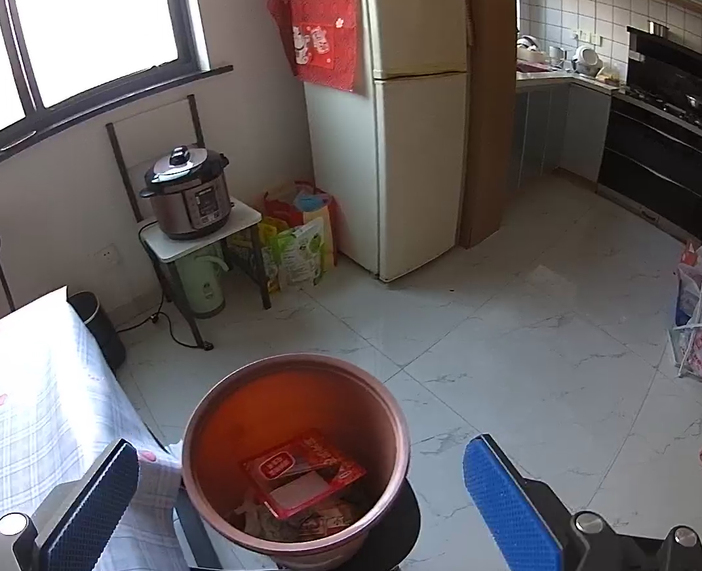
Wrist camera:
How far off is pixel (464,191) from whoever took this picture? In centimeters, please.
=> Somewhere near 178.1 centimeters.
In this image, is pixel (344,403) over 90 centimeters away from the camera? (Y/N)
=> N.
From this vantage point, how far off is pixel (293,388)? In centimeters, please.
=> 52.2 centimeters.
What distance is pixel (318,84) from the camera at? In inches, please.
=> Pixel (318,84) sits about 55.3 inches away.
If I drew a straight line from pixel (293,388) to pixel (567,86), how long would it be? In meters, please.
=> approx 2.860 meters
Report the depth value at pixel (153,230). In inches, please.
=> 53.8 inches from the camera.
